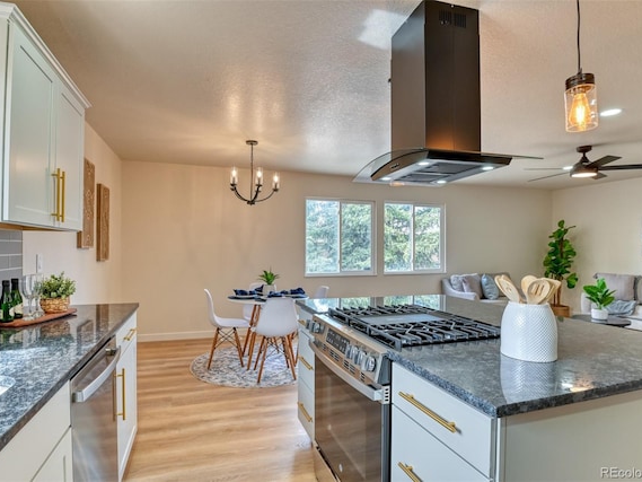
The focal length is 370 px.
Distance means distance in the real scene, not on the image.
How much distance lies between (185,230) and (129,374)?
305 centimetres

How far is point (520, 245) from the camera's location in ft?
23.0

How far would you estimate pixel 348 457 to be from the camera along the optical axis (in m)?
1.65

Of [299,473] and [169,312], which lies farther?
[169,312]

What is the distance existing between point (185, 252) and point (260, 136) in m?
2.21

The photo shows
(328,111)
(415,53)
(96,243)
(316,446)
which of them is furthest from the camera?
(96,243)

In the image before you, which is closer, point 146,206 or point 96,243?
point 96,243

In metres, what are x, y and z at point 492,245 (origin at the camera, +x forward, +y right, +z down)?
(6.80, 3.11, 0.08)

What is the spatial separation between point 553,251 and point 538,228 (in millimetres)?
677

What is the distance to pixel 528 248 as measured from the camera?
7054 millimetres

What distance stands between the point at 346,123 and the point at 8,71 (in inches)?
96.5

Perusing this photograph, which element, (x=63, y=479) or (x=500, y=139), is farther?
(x=500, y=139)

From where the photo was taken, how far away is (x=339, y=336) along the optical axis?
5.65ft

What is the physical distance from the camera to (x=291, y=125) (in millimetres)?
3364

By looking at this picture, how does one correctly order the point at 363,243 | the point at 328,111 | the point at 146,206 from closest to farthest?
the point at 328,111, the point at 146,206, the point at 363,243

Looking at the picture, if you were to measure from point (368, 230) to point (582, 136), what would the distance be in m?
3.05

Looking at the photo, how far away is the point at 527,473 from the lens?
986 millimetres

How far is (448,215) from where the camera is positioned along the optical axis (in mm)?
6511

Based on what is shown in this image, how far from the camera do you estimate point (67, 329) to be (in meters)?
1.75

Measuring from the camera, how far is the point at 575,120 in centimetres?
160

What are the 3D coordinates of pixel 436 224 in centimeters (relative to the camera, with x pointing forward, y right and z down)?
(651, 201, -30)

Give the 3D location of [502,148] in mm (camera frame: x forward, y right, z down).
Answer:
(4197, 2033, -1037)

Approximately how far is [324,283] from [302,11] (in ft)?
14.2
